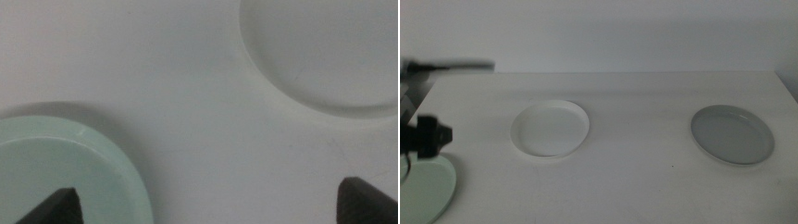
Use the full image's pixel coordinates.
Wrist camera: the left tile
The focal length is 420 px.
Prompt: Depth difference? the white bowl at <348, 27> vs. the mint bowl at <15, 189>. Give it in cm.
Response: 6.4

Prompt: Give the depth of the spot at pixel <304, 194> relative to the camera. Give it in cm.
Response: 32.1

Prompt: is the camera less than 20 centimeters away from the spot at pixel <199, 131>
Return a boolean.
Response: false

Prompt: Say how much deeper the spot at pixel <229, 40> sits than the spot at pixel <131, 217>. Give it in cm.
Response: 6.7

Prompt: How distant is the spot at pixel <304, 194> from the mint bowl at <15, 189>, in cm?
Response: 21.8

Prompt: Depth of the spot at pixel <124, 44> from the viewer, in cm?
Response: 37.4

